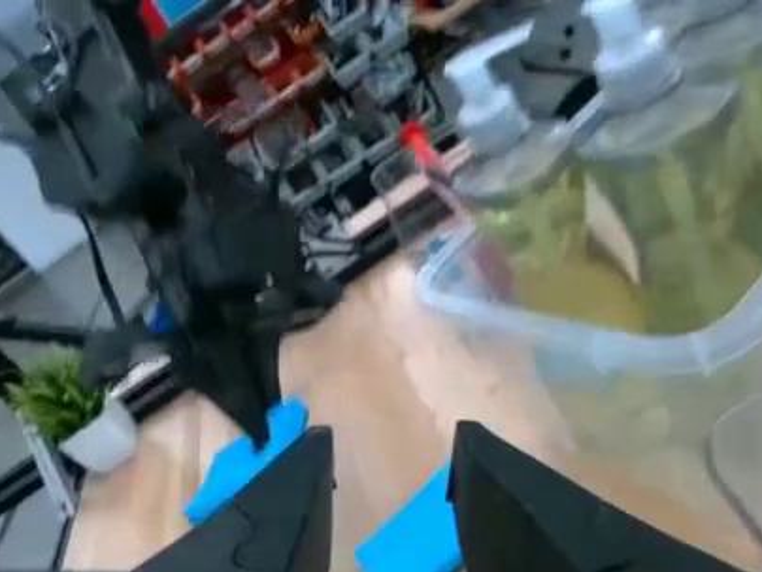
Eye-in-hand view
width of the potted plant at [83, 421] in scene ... 8.9 centimeters.
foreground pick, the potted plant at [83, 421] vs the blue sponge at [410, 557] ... The blue sponge.
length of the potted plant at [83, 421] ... 15.1 centimeters.
